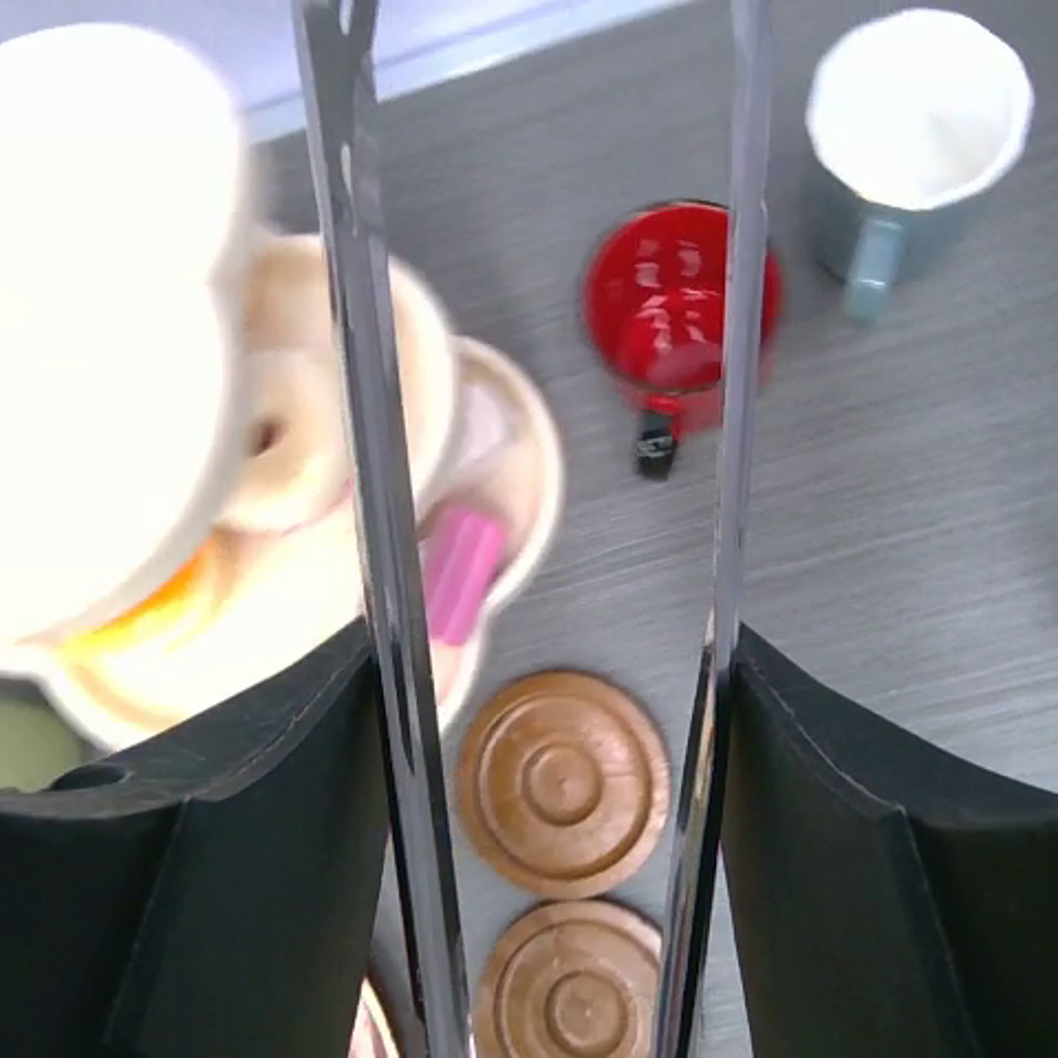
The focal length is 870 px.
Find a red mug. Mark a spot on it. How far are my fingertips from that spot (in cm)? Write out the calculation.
Where the fingertips would meet: pixel (553, 632), depth ≈ 14.9 cm
Red mug: pixel (657, 276), depth ≈ 43.2 cm
Forward = object depth − fingertip depth = 43.2 − 14.9 = 28.3 cm
Right of the fingertips ≈ 4.7 cm
Down from the fingertips ≈ -14.4 cm
Total distance = √(forward² + right² + down²) = √(28.3² + 4.7² + (-14.4)²) = 32.1 cm
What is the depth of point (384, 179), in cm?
50.7
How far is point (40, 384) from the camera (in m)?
0.229
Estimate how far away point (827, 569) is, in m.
0.429
